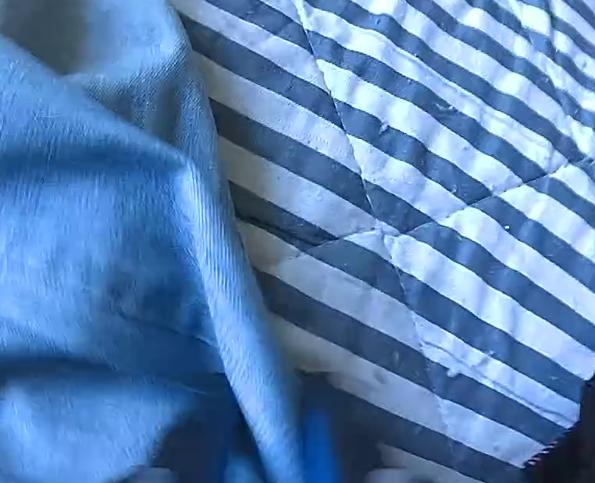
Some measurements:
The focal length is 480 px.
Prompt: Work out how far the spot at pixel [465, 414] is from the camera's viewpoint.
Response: It's 16.7 centimetres away.

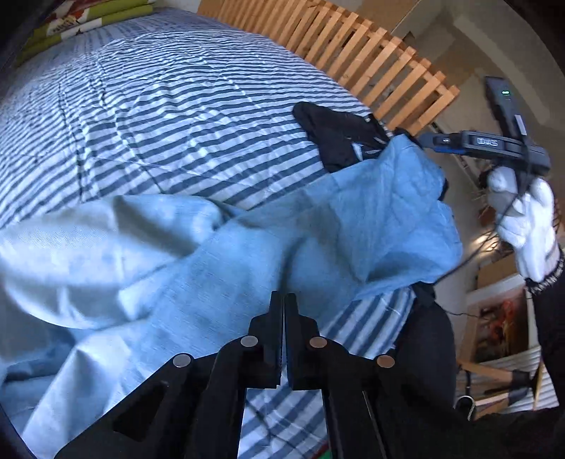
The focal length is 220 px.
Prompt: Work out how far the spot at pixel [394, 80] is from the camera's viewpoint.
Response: It's 46.3 centimetres away.

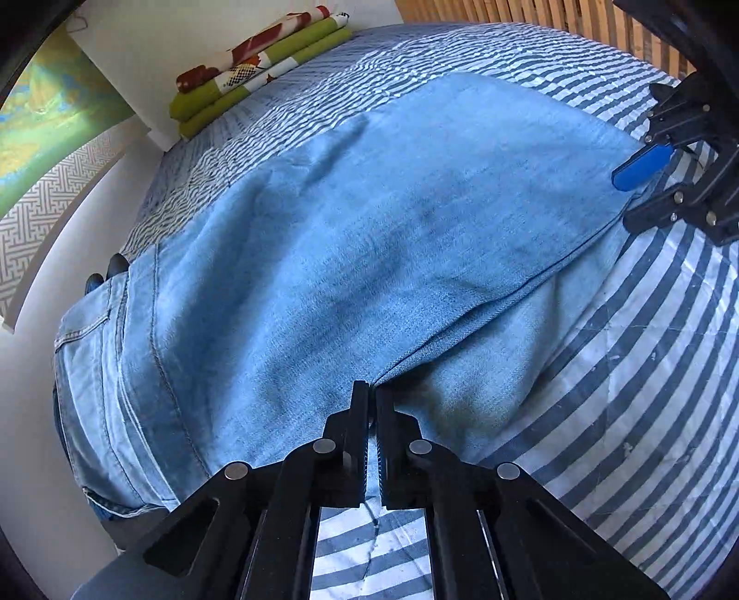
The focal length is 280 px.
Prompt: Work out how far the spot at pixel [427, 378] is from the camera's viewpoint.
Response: It's 15.1 centimetres away.

